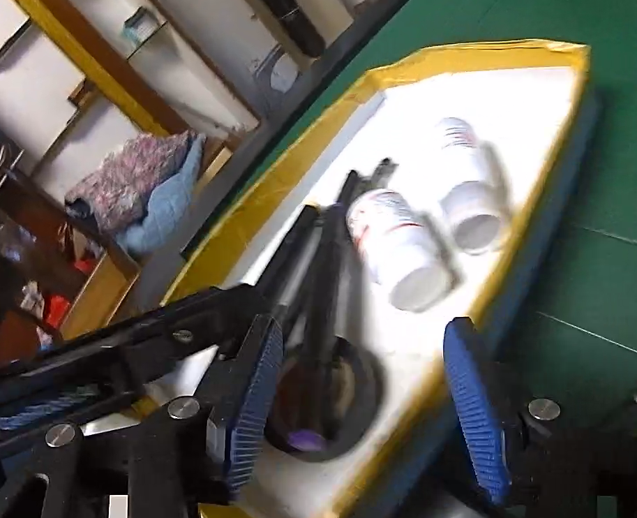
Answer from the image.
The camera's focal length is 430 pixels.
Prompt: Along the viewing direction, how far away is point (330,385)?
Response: 175 mm

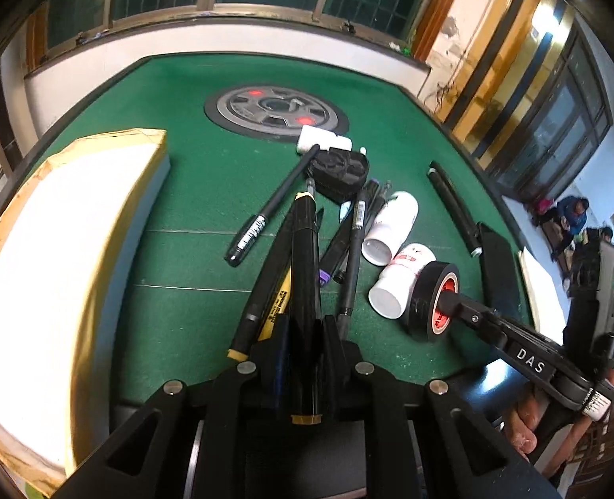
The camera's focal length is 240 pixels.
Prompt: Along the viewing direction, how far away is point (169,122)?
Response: 257 mm

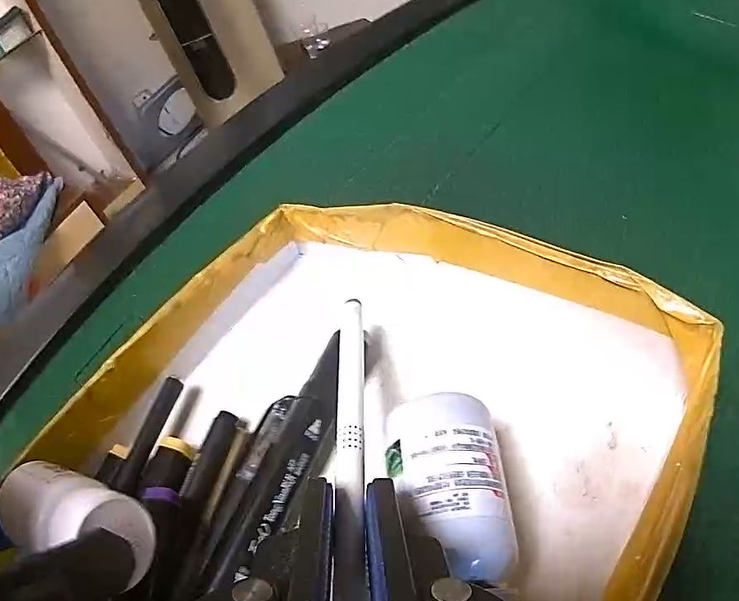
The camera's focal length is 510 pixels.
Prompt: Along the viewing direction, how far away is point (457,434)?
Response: 130 mm

